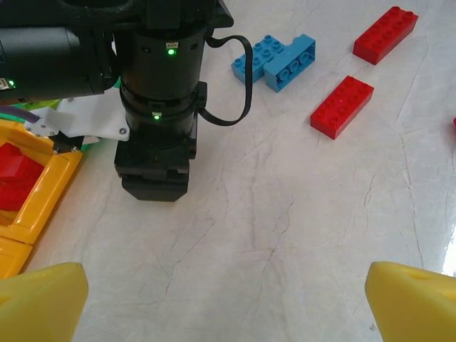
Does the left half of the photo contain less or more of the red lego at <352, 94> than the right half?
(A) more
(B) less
B
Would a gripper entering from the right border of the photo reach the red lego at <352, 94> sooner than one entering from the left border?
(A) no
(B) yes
B
